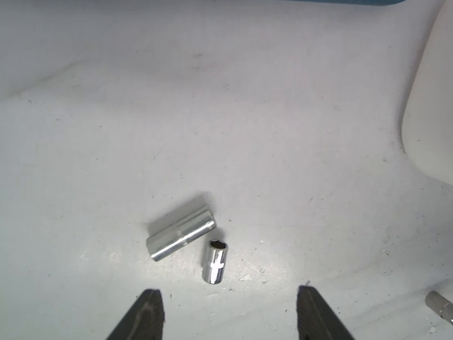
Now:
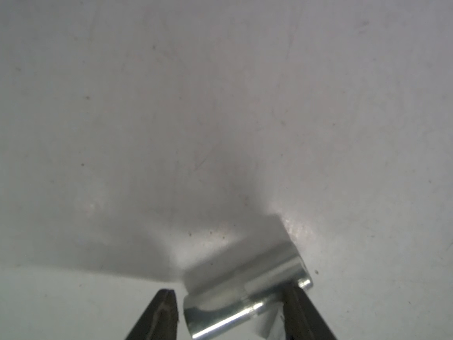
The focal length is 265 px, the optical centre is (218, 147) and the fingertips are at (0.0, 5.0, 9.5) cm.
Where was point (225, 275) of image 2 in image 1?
[170, 224]
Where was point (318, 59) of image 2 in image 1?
[208, 103]
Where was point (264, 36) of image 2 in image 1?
[181, 95]
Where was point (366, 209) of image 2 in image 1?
[250, 179]
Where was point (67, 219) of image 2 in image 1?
[89, 188]
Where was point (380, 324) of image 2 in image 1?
[280, 259]
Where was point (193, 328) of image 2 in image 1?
[151, 252]
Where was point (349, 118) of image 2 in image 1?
[229, 129]
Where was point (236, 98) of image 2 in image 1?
[171, 123]
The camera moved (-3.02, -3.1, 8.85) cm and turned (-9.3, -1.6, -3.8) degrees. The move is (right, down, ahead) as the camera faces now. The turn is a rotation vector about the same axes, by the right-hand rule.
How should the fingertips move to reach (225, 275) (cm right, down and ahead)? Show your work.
Same point in image 1: (170, 224)
Lens distortion: small
Without the rotation = (170, 224) rotated by (9.3, 1.6, 3.8) degrees = (176, 176)
Shift in y = 176 - 275 = -99 px
Pixels from centre = 176 - 147 = 29 px
Depth = (focal length * move down - pixels from centre * move ahead) / shift = (265 * (-3.1) - 29 * 8.85) / (-99) = (-821.5 - 256.65) / (-99) = -1078.15 / (-99) = 10.9 cm
Right of the camera ~ 0.3 cm
Down from the camera ~ 4.9 cm
Offset = (right, down, depth) - fingertips = (0.3, 4.9, 10.9) - (0.0, 5.0, 9.5) = (0.3, -0.1, 1.4) cm
Would closing now pinch that exact spot? maybe
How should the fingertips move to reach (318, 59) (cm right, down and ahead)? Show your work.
Same point in image 1: (208, 103)
Lens distortion: small
Without the rotation = (208, 103) rotated by (9.3, 1.6, 3.8) degrees = (220, 57)
Shift in x = 220 - 318 = -98 px
Pixels from centre = 220 - 218 = 2 px
Depth = (focal length * move right - pixels from centre * move ahead) / shift = (265 * (-3.02) - 2 * 8.85) / (-98) = (-800.3 - 17.7) / (-98) = -818 / (-98) = 8.3 cm
Right of the camera ~ 3.1 cm
Down from the camera ~ -2.6 cm
Offset = (right, down, depth) - fingertips = (3.1, -2.6, 8.3) - (0.0, 5.0, 9.5) = (3.1, -7.6, -1.2) cm
Would closing now pinch that exact spot? no
